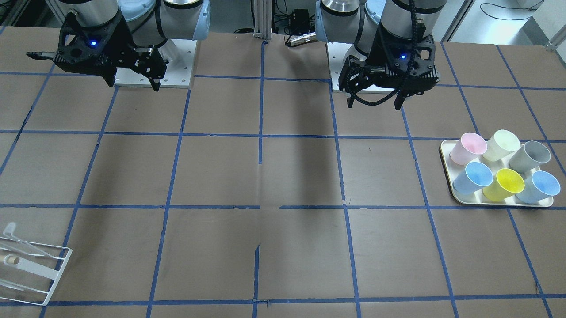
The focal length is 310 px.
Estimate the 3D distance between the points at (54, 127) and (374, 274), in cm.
102.9
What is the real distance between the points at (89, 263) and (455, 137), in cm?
110.4
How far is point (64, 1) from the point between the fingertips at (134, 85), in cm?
21.8
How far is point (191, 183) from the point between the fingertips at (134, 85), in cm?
33.6
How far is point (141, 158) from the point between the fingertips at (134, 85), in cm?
34.1
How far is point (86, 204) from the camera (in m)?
0.83
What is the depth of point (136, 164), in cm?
90.1
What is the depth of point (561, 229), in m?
0.86
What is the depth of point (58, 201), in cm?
83.4
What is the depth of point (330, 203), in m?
0.87
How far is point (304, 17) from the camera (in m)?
2.24
